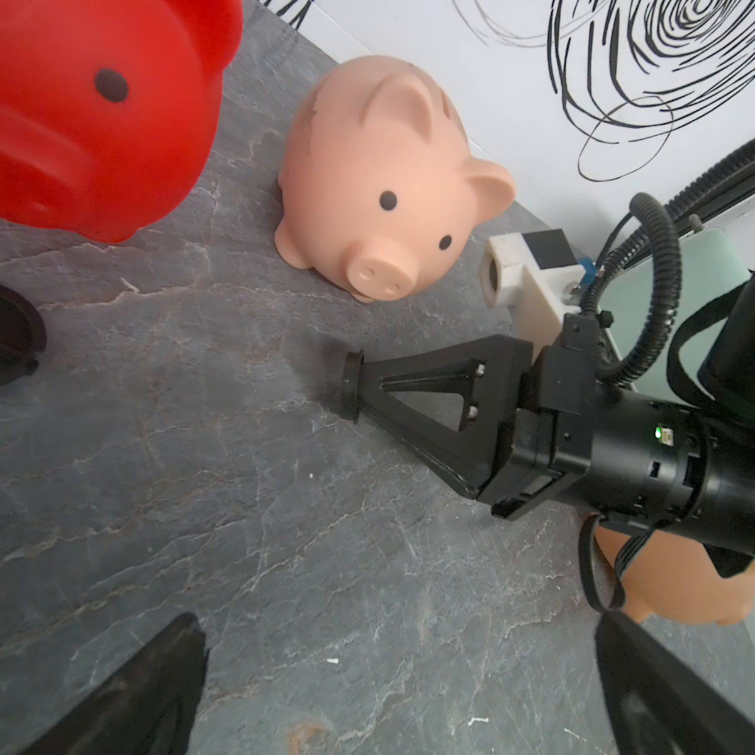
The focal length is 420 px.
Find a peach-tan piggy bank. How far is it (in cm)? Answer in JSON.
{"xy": [387, 192], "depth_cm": 18.4}
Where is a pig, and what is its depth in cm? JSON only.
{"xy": [44, 106], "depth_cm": 10.4}
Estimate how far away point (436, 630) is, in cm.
21.4
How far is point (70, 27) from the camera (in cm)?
9.9
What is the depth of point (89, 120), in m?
0.110
